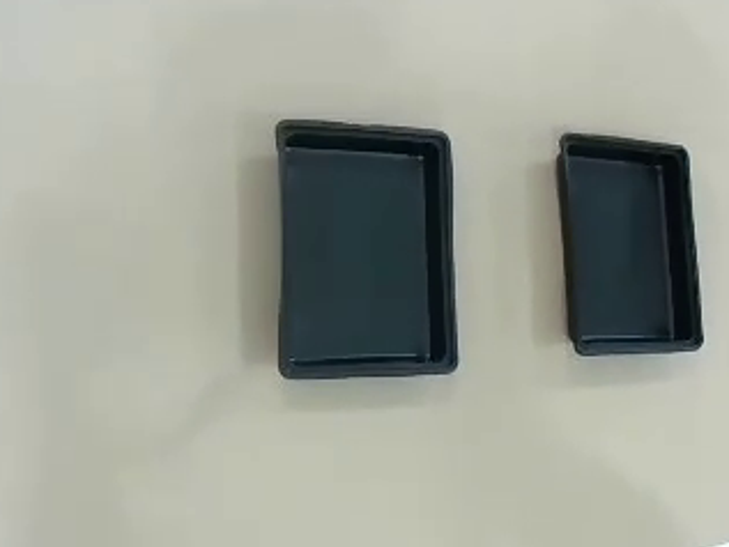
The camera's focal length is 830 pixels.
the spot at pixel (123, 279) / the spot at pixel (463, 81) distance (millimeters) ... 321
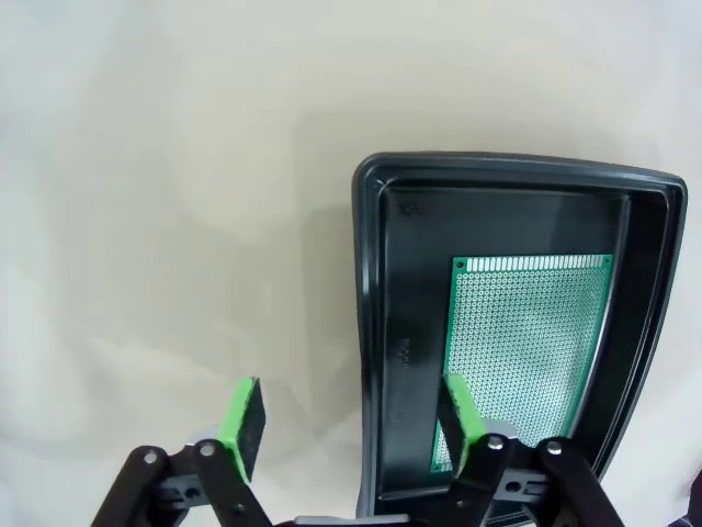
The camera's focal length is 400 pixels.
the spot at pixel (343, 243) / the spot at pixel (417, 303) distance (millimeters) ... 38
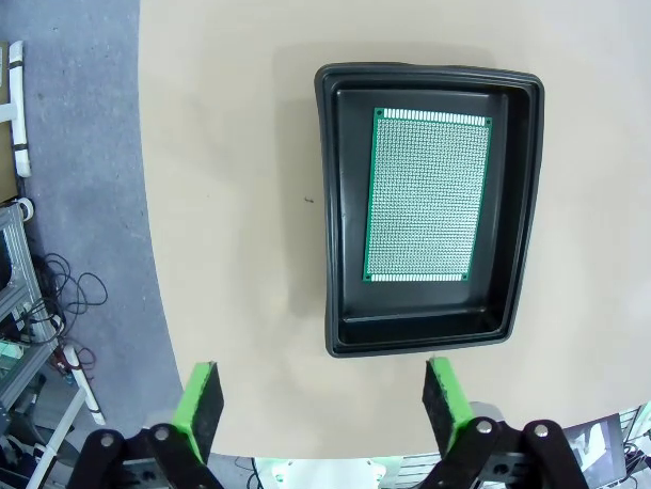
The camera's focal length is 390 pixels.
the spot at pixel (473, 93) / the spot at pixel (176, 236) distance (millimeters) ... 220
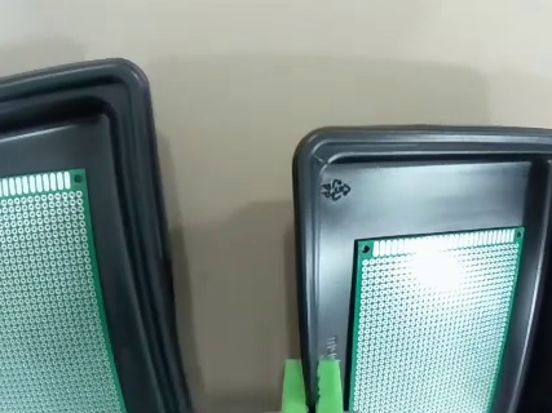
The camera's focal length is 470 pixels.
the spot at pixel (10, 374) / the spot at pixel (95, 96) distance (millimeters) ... 110
